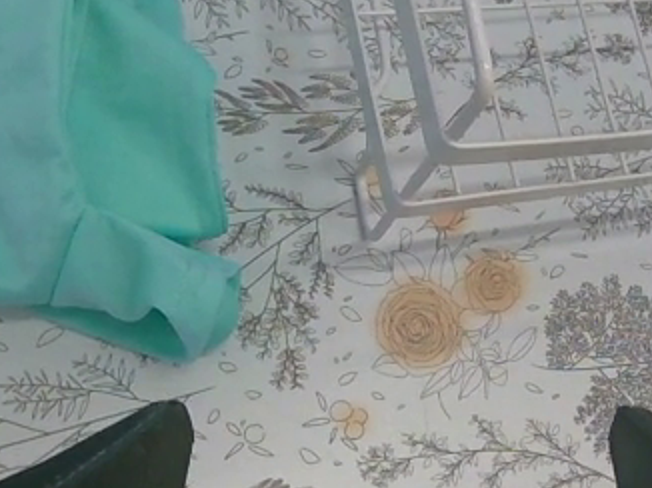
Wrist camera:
<question>Depth to the spot at pixel x=541, y=89, please.
(a) 174.9 cm (b) 38.8 cm (c) 18.3 cm (d) 82.4 cm</question>
<answer>b</answer>
<question>From where this photo was taken, how far away is the spot at pixel x=63, y=189?
(a) 13.9 cm (b) 28.6 cm (c) 6.8 cm</question>
<answer>b</answer>
<question>For this image, determine the depth of the spot at pixel x=465, y=255.
(a) 17.0 cm (b) 3.9 cm (c) 35.6 cm (d) 8.1 cm</question>
<answer>c</answer>
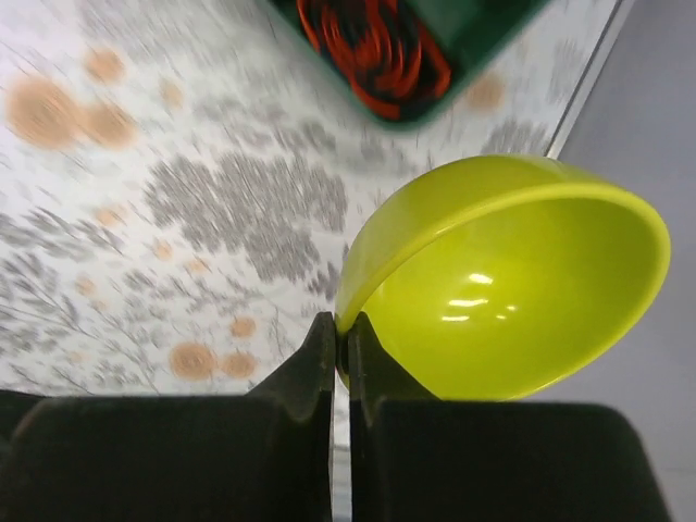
<question>Depth to the spot at pixel x=153, y=249, please.
(a) 10.3 cm (b) 33.7 cm (c) 18.6 cm</question>
<answer>b</answer>
<question>From where this photo was taken, how far away is the spot at pixel x=220, y=89?
(a) 50.2 cm (b) 30.3 cm</question>
<answer>b</answer>
<question>For this image, determine the depth of the spot at pixel x=60, y=395.
(a) 37.1 cm (b) 26.2 cm</question>
<answer>a</answer>
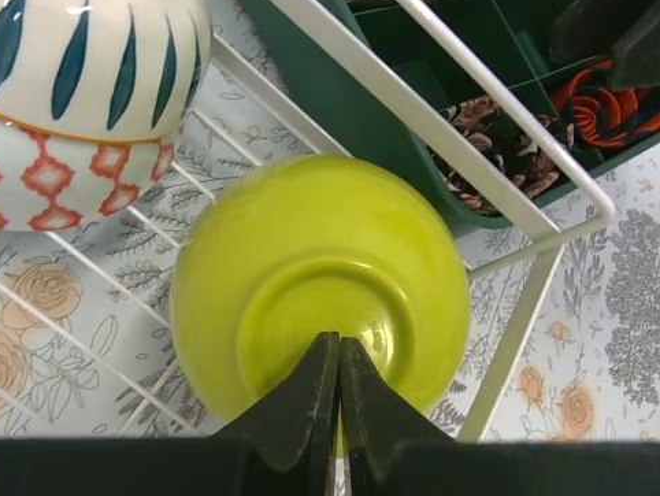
<question>Depth to the spot at pixel x=249, y=6, please.
(a) 58.0 cm (b) 31.0 cm</question>
<answer>b</answer>
<question>From where this photo was taken, how far away is the spot at pixel x=249, y=393?
(a) 48.8 cm (b) 15.1 cm (c) 27.1 cm</question>
<answer>b</answer>
<question>For this image, determine the depth of the spot at pixel x=500, y=377.
(a) 18.3 cm (b) 25.9 cm</question>
<answer>a</answer>
